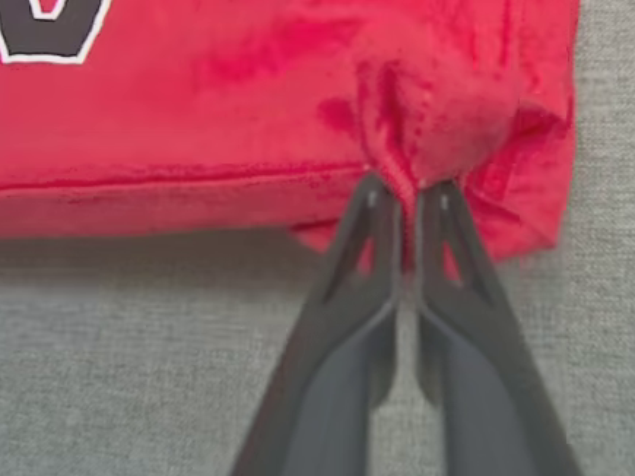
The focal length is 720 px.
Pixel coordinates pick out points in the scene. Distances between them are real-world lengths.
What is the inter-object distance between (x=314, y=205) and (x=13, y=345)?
0.343ft

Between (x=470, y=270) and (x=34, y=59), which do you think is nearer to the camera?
(x=470, y=270)

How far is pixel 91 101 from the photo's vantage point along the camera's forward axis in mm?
208

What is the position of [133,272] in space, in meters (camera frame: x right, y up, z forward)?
(-0.049, -0.009, 0.201)

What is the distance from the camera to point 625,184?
162 mm

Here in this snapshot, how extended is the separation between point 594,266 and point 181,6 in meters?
0.138

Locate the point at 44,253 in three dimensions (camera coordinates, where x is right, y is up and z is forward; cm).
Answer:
(-7.7, -0.4, 21.2)

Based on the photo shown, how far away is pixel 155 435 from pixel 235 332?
0.032 meters

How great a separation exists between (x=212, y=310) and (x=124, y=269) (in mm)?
29

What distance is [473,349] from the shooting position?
0.246 feet

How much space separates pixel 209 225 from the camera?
0.176 m

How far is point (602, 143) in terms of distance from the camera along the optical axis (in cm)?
16.6

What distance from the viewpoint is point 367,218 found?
9.5 centimetres

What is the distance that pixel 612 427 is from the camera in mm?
153

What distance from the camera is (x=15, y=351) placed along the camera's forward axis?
0.209 metres

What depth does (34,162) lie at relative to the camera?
0.655 feet

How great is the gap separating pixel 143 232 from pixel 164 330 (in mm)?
28

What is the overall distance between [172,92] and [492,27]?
0.292 ft

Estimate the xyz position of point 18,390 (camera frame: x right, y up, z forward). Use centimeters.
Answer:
(-7.9, -4.0, 20.6)
